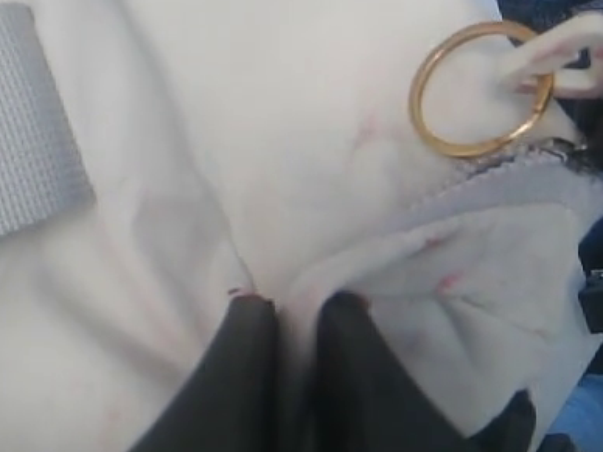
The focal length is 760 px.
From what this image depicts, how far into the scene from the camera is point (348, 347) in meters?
0.097

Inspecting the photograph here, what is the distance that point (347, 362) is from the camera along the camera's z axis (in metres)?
0.094

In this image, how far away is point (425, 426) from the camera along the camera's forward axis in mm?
83

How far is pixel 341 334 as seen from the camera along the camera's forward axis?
101 mm

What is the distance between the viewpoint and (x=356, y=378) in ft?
0.296

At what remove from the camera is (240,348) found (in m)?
0.098

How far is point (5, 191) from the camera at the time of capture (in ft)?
0.521

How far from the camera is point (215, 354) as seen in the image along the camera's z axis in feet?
0.321
